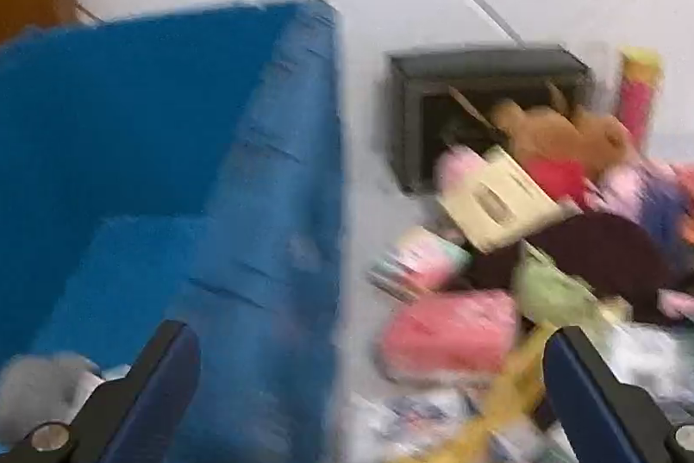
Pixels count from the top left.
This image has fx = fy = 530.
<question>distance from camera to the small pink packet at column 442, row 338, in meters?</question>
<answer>0.444 m from the camera.</answer>
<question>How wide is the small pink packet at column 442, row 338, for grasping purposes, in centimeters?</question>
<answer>Approximately 12.0 cm.</answer>
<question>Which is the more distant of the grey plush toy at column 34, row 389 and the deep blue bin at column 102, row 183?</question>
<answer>It's the deep blue bin.</answer>
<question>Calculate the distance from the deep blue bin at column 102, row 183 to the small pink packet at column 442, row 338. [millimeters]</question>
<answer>It's about 533 mm.</answer>
